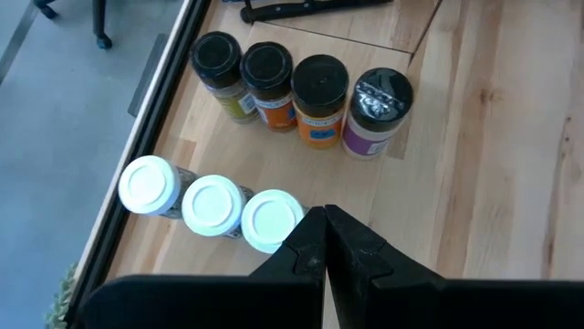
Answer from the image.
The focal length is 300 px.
> farther from camera: the spot at (461,87) than the spot at (131,44)?
nope
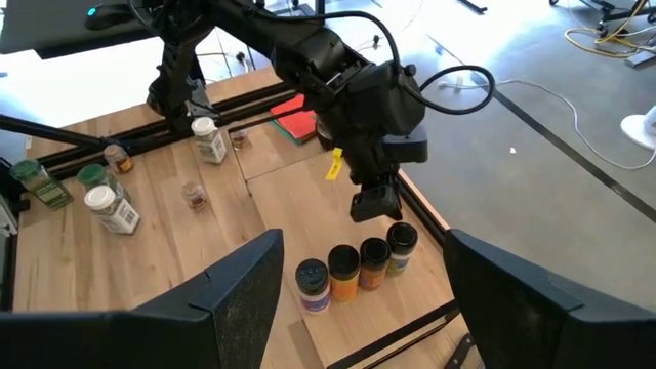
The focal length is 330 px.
> farther from camera: the spot at (418,49) than the spot at (369,81)?
yep
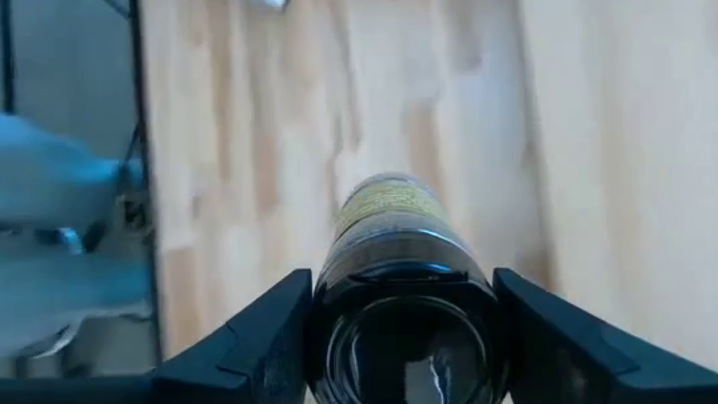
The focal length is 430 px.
> farther from camera: the spot at (590,16) than the spot at (50,87)?
nope
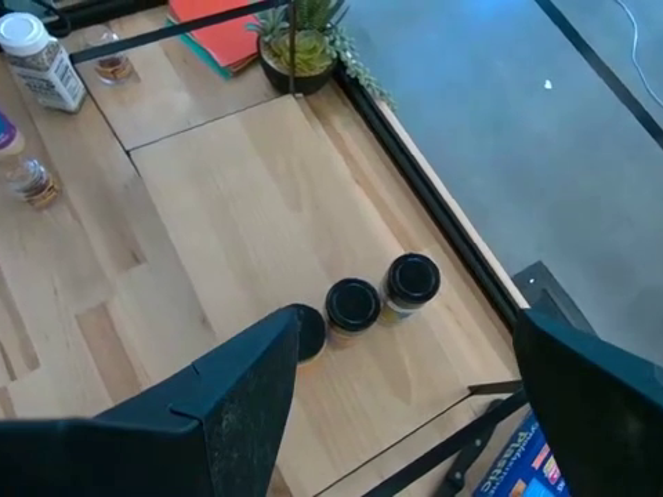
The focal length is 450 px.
> farther from camera: the spot at (329,109) than the spot at (533,216)?
nope
